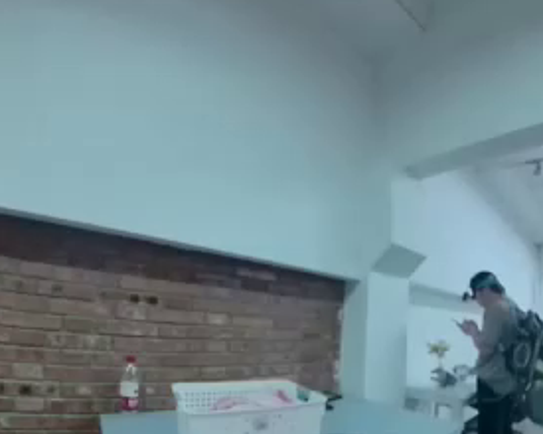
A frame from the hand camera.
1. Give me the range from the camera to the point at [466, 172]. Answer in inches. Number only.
117
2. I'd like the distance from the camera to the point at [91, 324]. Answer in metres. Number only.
1.02
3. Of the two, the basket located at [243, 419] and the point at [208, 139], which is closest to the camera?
basket located at [243, 419]
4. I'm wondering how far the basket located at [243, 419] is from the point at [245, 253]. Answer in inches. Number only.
31
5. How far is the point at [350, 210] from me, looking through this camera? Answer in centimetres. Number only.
171
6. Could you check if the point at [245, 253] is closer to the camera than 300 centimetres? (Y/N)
Y.
